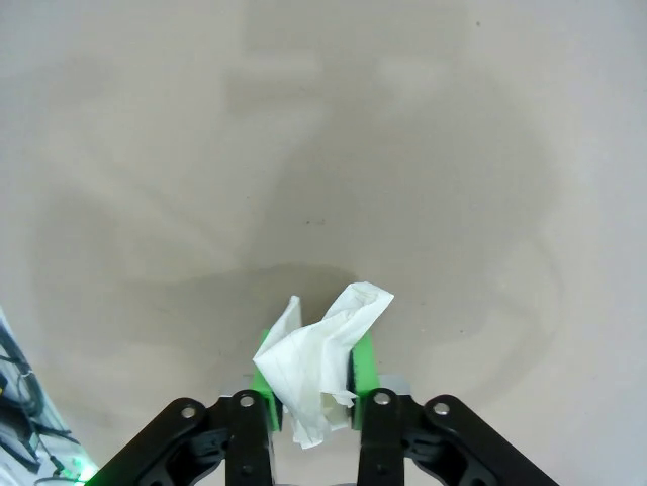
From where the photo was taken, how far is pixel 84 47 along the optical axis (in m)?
0.111

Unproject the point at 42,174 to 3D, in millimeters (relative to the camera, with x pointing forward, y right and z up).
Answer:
(134, -132, 37)

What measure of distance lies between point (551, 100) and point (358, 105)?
0.258 feet

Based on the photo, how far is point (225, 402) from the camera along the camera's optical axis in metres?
0.103

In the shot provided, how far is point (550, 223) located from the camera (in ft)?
0.453

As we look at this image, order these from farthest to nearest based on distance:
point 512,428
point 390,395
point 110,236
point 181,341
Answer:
point 512,428 → point 181,341 → point 110,236 → point 390,395

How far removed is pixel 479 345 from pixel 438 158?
3.68 inches

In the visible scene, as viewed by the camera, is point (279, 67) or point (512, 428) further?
point (512, 428)

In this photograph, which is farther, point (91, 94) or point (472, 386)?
point (472, 386)

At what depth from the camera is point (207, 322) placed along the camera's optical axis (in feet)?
0.532

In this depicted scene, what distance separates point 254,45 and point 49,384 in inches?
9.69

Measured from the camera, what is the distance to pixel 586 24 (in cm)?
10.2

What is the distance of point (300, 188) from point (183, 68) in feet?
0.213

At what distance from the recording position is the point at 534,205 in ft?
0.444

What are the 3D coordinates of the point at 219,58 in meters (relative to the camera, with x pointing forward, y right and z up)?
(0.116, -0.038, 0.070)

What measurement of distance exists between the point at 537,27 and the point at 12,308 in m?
0.308

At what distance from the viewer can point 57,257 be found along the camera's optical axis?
0.496 ft

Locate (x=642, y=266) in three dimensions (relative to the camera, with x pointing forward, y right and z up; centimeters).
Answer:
(14.5, 17.2, -0.7)

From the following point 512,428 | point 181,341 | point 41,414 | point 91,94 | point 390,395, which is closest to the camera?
point 390,395

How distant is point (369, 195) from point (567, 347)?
0.460ft

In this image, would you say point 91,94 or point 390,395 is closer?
point 390,395

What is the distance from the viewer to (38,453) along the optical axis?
1.368ft

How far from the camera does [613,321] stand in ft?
0.520
